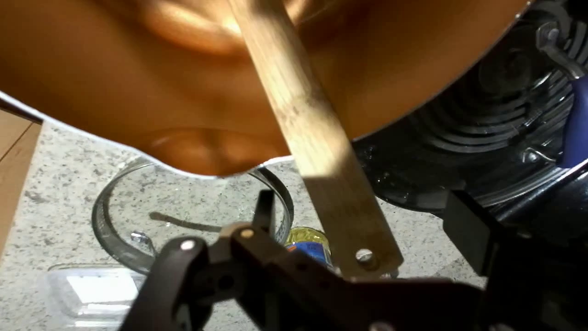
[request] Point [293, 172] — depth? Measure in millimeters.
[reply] About 401 millimeters.
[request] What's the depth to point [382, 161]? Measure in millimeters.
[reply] About 348 millimeters.
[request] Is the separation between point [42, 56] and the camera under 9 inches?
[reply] Yes.
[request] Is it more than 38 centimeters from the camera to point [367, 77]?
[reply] No.
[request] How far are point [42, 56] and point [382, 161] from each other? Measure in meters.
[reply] About 0.288 meters.
